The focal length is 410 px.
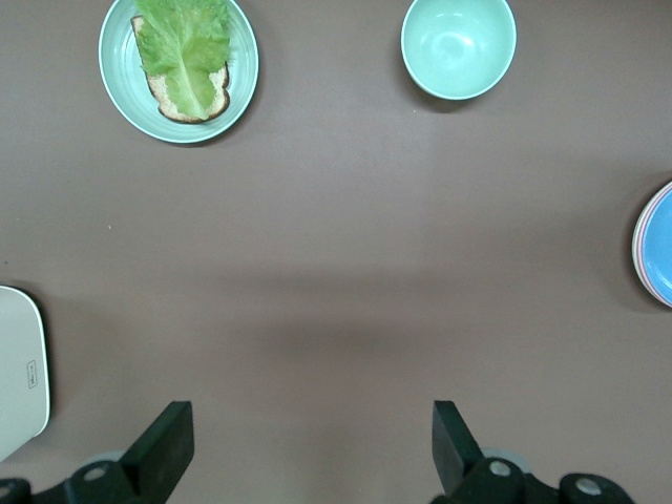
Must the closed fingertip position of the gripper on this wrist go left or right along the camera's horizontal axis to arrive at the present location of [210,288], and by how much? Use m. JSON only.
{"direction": "left", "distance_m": 0.171}

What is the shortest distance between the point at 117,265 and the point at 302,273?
263 mm

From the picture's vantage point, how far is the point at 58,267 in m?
0.571

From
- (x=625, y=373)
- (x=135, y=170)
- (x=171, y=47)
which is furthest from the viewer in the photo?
(x=625, y=373)

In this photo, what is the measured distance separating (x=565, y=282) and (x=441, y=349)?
0.197m

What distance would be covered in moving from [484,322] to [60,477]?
68.4 cm

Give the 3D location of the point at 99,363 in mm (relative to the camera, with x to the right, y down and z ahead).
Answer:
(-353, 158, 593)

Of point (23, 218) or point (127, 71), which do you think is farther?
point (23, 218)

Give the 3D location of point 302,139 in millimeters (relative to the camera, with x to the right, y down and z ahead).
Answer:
(-48, -156, 541)

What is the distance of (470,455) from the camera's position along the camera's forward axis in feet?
0.375

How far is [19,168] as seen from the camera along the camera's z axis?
550mm

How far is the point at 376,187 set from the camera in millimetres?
549

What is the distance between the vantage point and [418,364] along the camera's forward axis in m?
0.588

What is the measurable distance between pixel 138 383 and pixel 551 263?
621mm

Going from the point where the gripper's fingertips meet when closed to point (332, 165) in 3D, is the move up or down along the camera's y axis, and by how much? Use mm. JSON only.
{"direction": "up", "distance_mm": 184}

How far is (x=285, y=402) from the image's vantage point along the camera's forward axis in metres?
0.600

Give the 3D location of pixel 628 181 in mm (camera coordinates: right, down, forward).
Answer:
(392, -102, 546)

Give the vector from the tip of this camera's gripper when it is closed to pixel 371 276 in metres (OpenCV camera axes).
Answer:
(0.055, -0.034, 0.404)

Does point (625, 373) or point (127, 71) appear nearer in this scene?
point (127, 71)

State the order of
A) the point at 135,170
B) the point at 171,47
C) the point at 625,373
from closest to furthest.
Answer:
the point at 171,47 → the point at 135,170 → the point at 625,373

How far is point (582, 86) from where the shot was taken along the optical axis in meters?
0.528

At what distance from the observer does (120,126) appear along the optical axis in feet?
1.774

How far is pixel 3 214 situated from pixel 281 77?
0.430 m

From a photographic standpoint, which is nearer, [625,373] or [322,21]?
[322,21]

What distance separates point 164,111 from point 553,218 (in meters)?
0.537

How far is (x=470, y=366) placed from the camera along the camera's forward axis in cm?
58.8

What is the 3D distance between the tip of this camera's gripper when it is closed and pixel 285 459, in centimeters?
51.8
